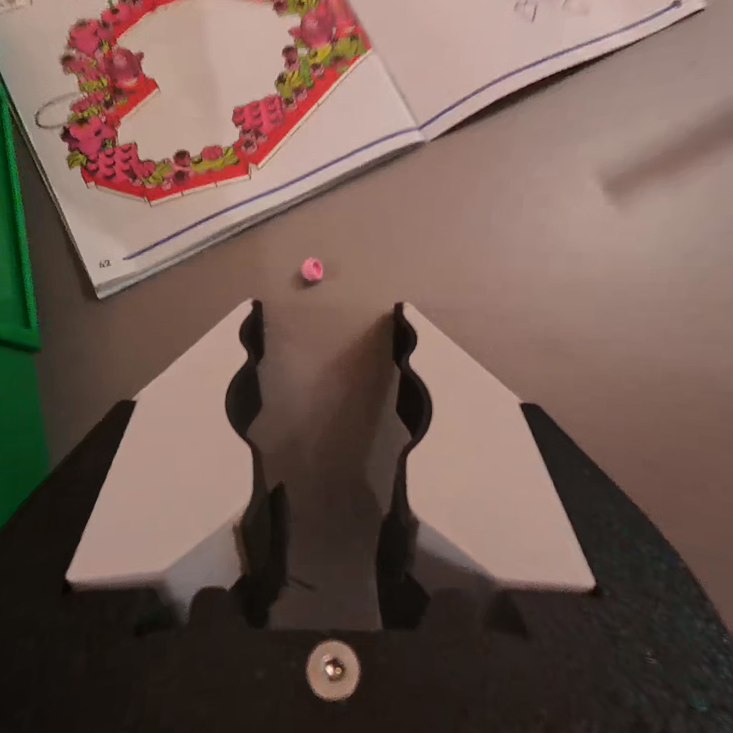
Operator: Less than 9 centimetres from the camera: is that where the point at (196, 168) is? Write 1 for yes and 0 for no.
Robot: 0
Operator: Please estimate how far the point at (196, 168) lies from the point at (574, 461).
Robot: Straight line: 14.3 centimetres.
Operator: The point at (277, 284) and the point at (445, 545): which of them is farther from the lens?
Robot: The point at (277, 284) is further away.
